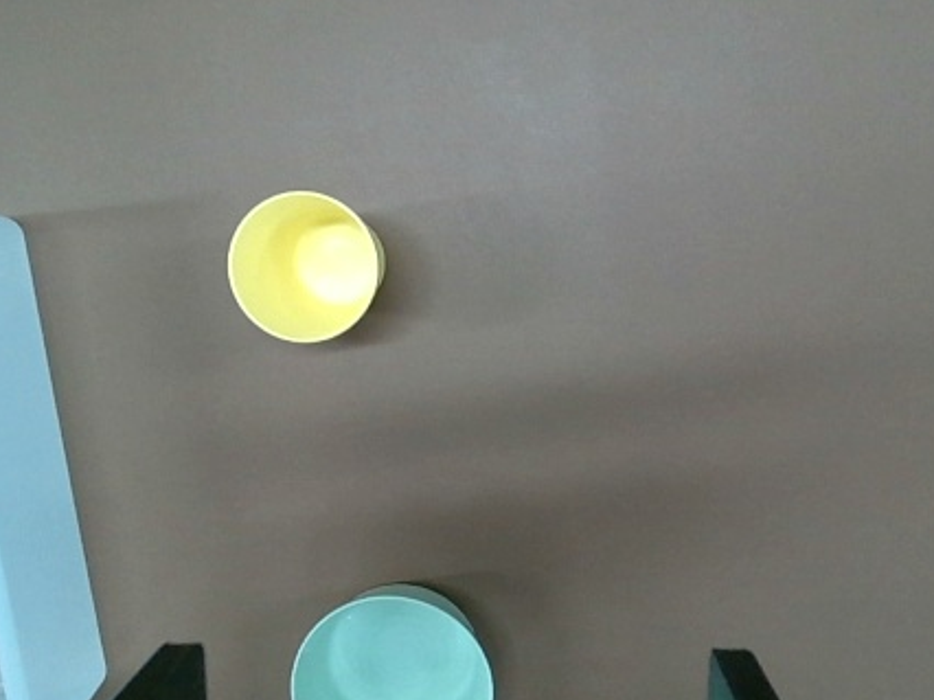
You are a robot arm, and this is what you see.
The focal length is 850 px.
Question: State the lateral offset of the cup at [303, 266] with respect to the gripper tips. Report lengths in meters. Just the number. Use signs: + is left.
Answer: 0.117

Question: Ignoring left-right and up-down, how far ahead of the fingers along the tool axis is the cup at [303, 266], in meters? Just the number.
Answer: 0.350

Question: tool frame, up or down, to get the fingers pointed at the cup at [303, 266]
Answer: up

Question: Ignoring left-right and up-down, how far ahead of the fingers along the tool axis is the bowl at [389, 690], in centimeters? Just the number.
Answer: 36.9

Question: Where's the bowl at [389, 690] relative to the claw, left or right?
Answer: left

